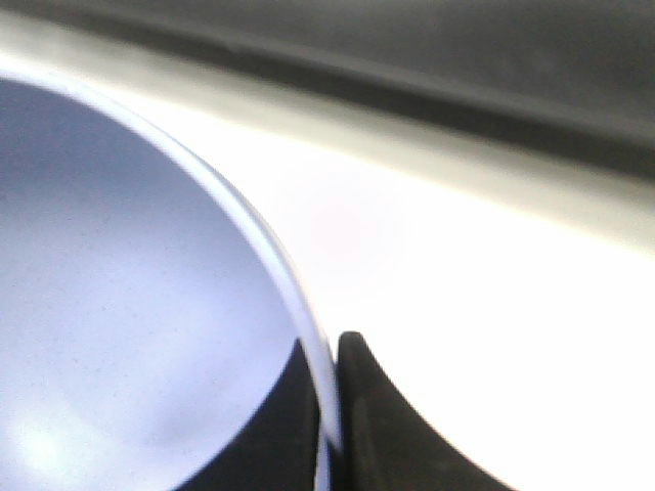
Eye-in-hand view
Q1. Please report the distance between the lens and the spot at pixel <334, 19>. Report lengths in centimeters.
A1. 30.3 centimeters

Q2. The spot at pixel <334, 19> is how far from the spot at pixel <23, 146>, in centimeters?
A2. 22.2 centimeters

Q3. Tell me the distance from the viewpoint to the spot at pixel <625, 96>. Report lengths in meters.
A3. 0.243 meters

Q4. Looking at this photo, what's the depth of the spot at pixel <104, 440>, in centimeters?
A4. 14.8 centimeters

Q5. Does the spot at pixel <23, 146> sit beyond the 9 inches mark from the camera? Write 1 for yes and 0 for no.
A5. 0

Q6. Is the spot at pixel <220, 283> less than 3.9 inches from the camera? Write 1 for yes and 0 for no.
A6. 0

